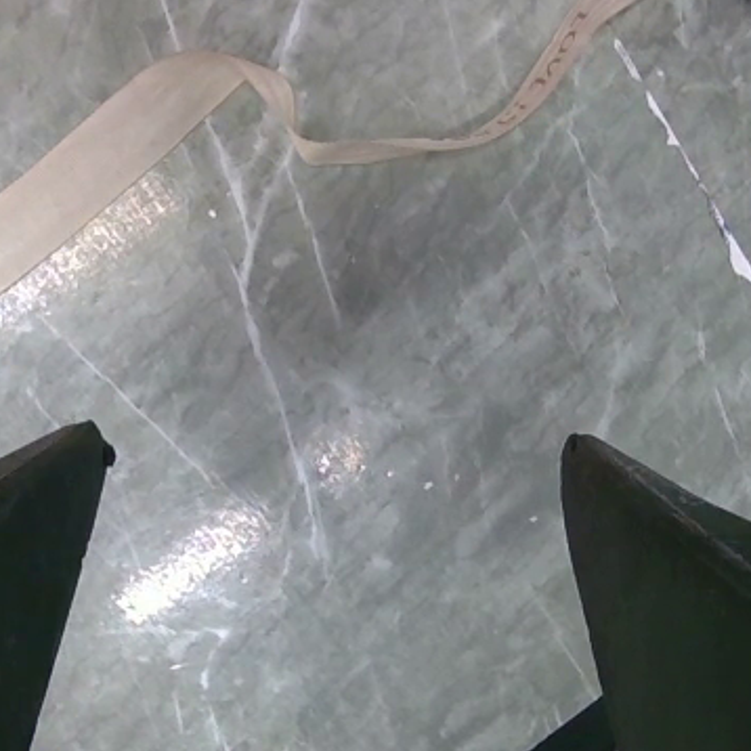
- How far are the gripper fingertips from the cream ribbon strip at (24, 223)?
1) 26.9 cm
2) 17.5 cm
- 2) 17.5 cm
